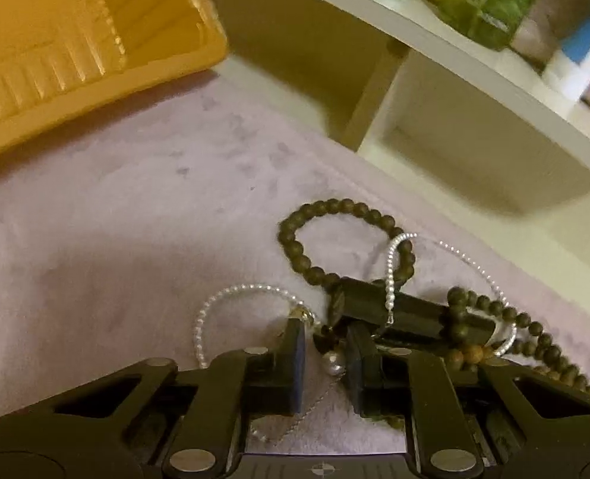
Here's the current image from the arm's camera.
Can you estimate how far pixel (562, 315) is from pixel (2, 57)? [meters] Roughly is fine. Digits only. 0.36
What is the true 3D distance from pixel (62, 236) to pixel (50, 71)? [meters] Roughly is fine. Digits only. 0.13
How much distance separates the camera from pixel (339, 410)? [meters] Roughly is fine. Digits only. 0.15
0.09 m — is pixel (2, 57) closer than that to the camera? No.
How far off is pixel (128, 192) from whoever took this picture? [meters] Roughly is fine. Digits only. 0.19
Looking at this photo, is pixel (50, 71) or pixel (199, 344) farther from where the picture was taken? pixel (50, 71)
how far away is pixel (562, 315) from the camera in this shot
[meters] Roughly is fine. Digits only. 0.23
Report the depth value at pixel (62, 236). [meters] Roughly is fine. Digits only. 0.16
